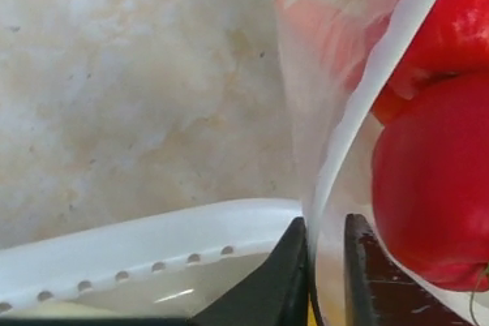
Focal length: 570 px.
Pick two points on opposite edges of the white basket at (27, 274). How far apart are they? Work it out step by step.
True span ≈ 1.9 cm
Opposite edges: (20, 246), (36, 304)
Span in pixels = √((36 − 20)² + (304 − 246)²) = 60 px
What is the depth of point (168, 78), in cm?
33.8
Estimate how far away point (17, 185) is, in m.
0.305
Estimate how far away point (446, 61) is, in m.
0.193
